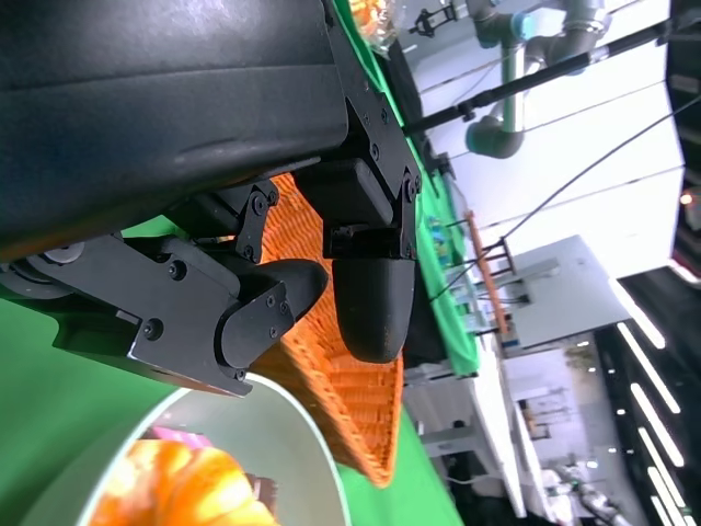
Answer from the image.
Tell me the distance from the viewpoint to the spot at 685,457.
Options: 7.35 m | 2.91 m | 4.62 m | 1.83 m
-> 4.62 m
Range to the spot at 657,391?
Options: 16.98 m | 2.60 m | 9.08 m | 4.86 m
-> 4.86 m
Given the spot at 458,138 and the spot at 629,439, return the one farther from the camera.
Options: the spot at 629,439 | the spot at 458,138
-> the spot at 629,439
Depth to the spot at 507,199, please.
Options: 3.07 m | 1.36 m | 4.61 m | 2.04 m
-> 2.04 m
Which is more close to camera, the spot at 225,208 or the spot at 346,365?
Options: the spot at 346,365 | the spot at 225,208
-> the spot at 225,208
